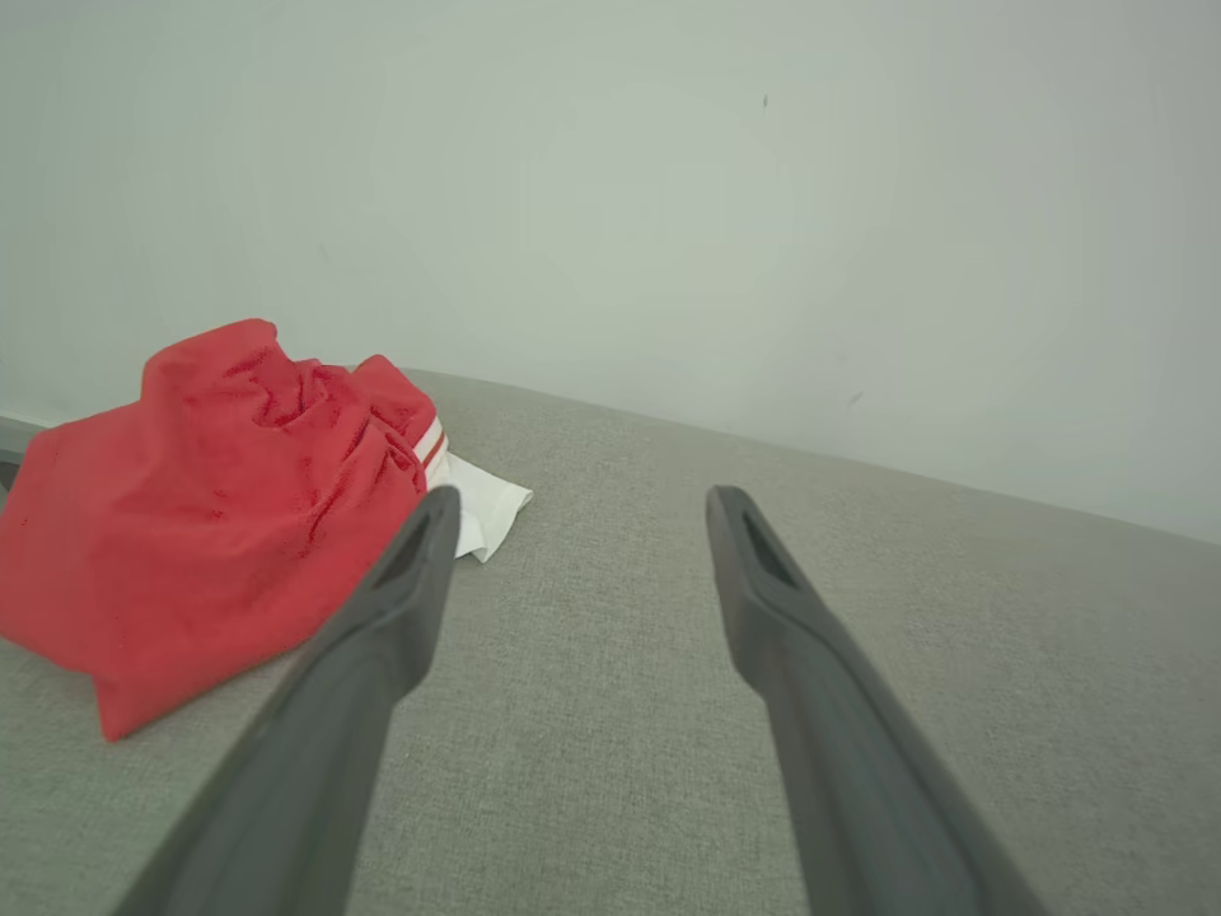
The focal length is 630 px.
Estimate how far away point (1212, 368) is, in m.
0.588
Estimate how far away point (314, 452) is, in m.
0.299
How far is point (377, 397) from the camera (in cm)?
35.4
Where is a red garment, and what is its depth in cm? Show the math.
Position in the image: (206, 510)
Edge pixels: (58, 663), (326, 367)
Size in the image = sqrt((326 - 58)^2 + (663 - 367)^2) = 399 px
Actual size ≈ 16.8 cm
Distance from the camera = focal length * actual size / size in the image = 630 * 16.8 / 399 = 26.5 cm
